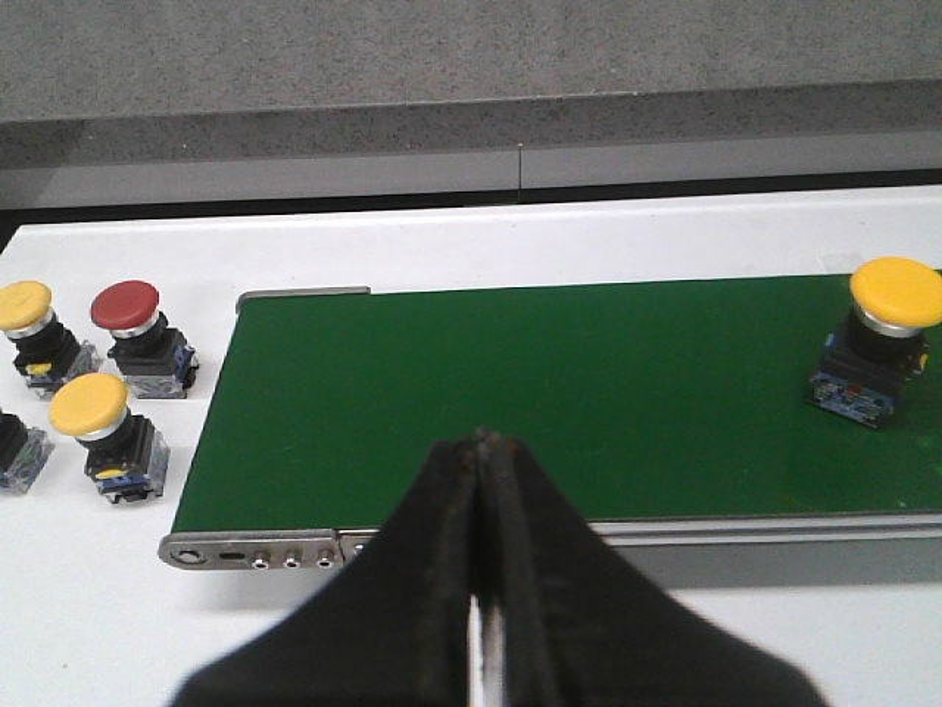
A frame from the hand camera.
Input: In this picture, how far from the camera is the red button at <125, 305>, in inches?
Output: 16.4 in
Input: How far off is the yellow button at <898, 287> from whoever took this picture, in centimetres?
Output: 32.4 cm
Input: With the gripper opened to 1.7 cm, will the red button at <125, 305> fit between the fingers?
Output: nope
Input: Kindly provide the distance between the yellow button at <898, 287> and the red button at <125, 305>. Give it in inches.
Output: 15.6 in
